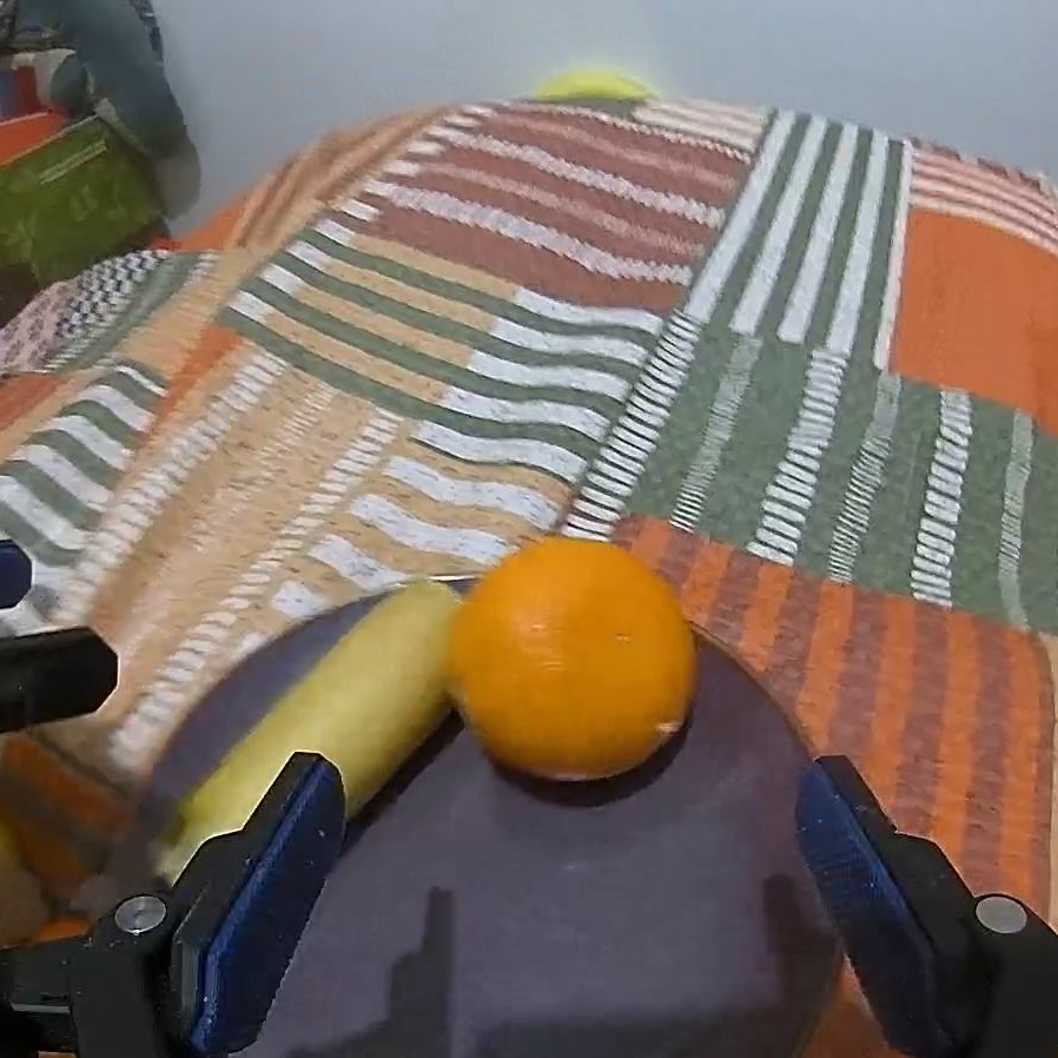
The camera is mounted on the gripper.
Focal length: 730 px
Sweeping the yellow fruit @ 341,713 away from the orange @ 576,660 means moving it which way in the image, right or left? Left.
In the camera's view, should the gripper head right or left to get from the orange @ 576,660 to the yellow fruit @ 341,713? Left.
